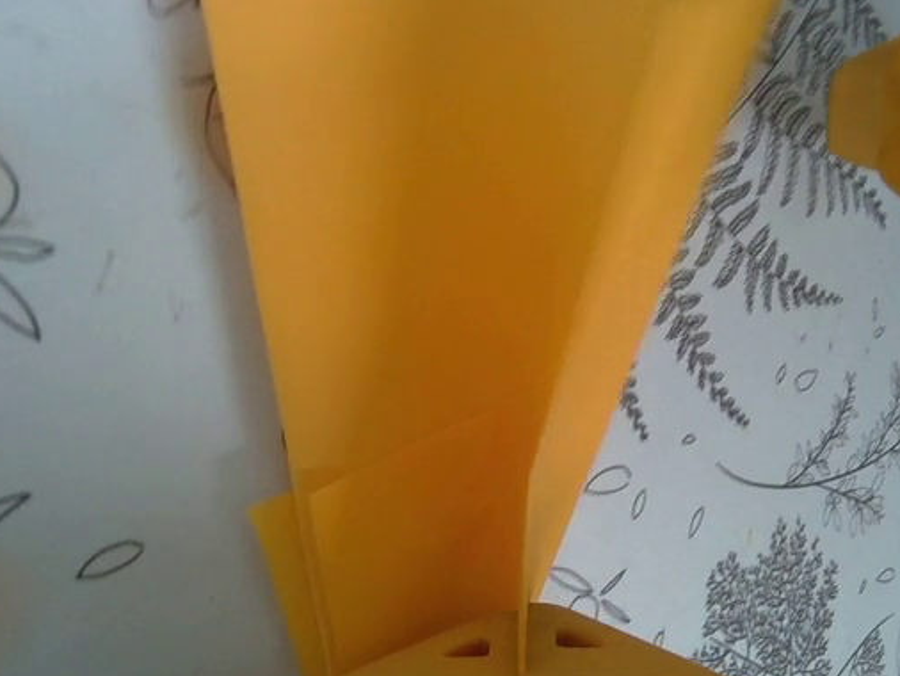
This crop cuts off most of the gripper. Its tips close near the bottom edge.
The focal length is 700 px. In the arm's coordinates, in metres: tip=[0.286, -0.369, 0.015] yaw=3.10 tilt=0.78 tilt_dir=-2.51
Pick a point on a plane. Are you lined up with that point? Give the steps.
Plane: pixel (463, 276)
Spot straight below the gripper: (496, 632)
Error right in the image ≈ -0.007 m
Error up in the image ≈ 0.049 m
Image right, in the arm's axes = (cos(yaw), sin(yaw)) = (cos(3.10), sin(3.10)) = (-0.999, 0.042)
Image up, in the arm's axes = (-sin(yaw), cos(yaw)) = (-0.042, -0.999)
Move = error right × image right + error up × image up = -0.007 × (-0.999, 0.042) + 0.049 × (-0.042, -0.999) = (0.005, -0.049) m
Target = tip + move = (0.286, -0.369) + (0.005, -0.049) = (0.291, -0.418) m
Distance to move = √(0.005² + (-0.049)²) = 0.049 m
Lined up (within 0.02 m)? 0.049 ≥ 0.02, so no
